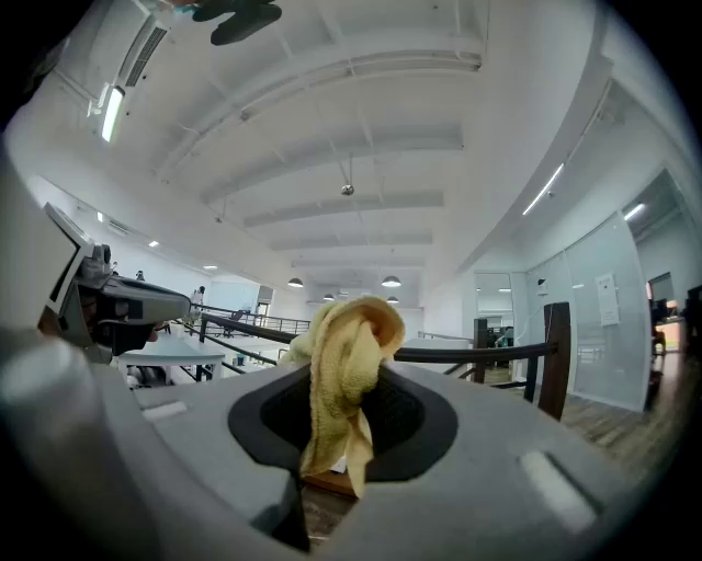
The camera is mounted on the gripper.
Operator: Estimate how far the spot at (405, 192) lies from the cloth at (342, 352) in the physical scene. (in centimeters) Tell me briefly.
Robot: Straight line: 375 centimeters.
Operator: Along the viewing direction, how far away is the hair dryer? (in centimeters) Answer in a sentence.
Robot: I don't see any hair dryer in this image.
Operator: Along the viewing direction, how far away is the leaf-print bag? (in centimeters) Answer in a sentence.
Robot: I don't see any leaf-print bag in this image.
